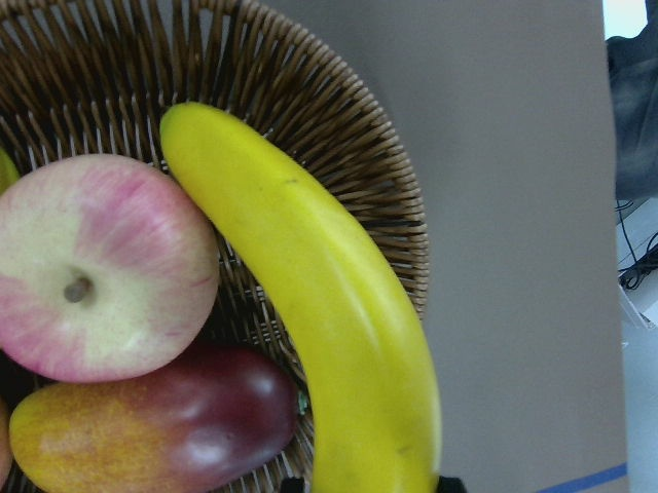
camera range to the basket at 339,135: 21.2 cm
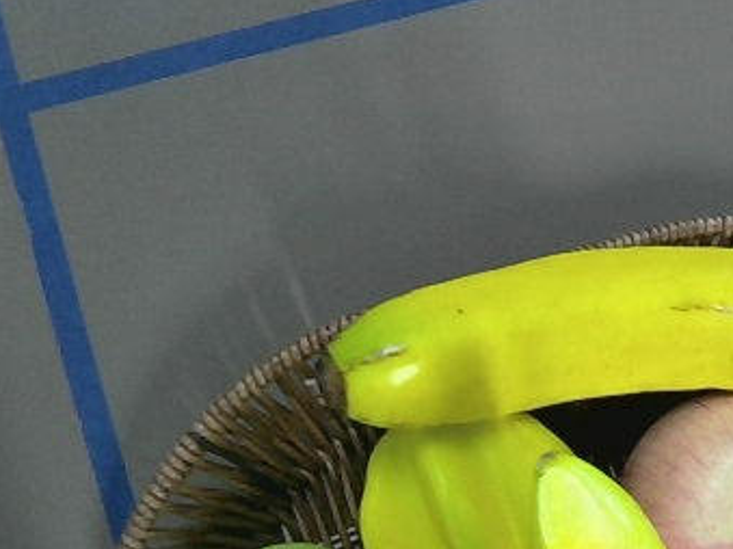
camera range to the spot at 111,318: 33.2 cm
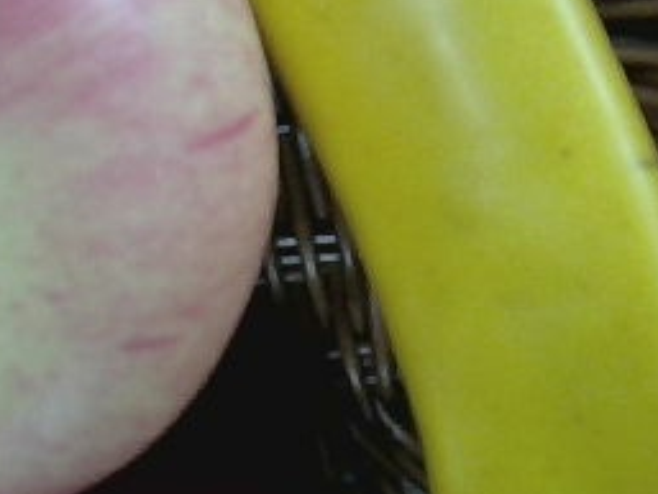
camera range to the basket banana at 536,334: 11.6 cm
